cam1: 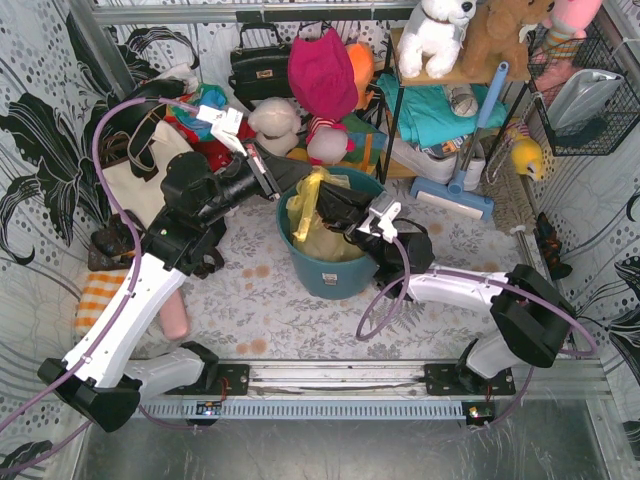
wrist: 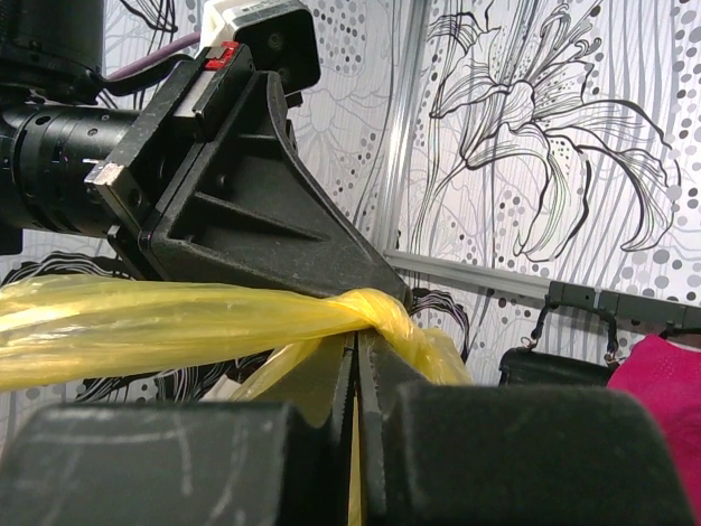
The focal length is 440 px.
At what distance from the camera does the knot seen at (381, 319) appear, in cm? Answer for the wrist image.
12.0
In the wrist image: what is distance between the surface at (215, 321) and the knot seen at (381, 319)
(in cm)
4.4
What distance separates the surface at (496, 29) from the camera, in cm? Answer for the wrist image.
74.2
